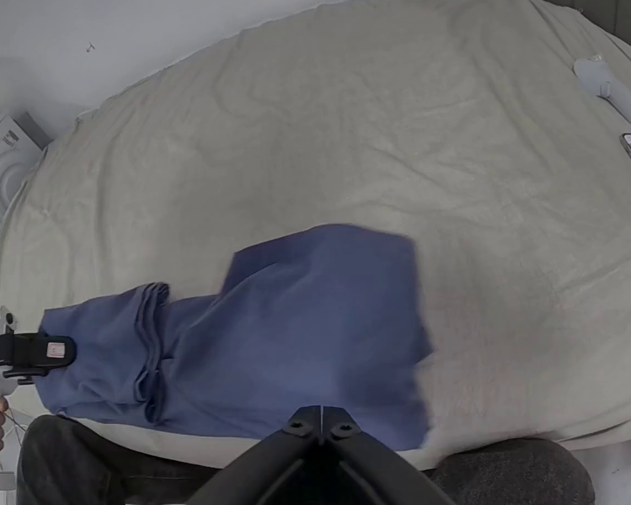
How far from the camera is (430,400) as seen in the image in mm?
200

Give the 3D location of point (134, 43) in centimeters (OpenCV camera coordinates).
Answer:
(-73.1, -86.2, 96.0)

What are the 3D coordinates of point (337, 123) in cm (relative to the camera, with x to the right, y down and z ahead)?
(2.7, -16.2, 37.5)

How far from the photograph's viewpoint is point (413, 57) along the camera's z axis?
0.417 m

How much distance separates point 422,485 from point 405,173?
28.6 cm

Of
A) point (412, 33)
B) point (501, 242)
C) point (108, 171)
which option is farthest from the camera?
point (108, 171)

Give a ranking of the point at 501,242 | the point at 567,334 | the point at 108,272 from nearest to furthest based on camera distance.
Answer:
1. the point at 567,334
2. the point at 501,242
3. the point at 108,272

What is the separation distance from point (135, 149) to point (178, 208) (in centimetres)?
28.8

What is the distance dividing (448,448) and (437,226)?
0.599 feet

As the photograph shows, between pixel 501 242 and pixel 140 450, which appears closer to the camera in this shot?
pixel 501 242

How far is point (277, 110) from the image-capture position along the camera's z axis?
1.438 ft

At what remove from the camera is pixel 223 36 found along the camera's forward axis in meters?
0.984

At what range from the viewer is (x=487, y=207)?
0.831ft

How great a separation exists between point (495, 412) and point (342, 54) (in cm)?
56.5

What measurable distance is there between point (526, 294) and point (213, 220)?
32.4 cm

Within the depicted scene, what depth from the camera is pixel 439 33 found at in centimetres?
44.5

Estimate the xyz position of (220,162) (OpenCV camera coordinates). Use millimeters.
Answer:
(-130, -125, 410)

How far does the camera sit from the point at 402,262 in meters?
0.249

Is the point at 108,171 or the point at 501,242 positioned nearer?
the point at 501,242

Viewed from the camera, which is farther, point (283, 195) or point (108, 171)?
point (108, 171)

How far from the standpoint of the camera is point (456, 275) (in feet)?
0.766

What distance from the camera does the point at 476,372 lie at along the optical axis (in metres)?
0.196

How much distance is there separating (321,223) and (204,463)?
0.270 meters
